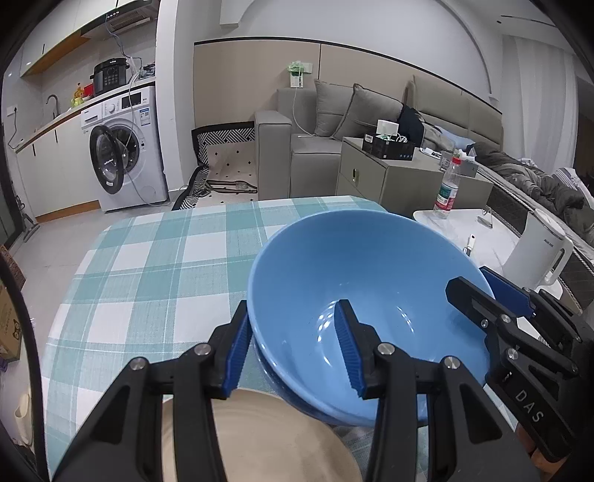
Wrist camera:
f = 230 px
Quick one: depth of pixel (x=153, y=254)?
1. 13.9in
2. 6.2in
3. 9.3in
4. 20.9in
1.
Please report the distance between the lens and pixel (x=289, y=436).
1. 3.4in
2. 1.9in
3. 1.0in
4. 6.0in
4.
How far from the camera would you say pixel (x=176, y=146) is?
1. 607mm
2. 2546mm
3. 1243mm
3.
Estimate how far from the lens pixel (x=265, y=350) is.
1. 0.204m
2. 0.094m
2.
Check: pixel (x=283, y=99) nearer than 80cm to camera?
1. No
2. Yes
1.
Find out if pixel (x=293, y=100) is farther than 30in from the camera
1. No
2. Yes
2.
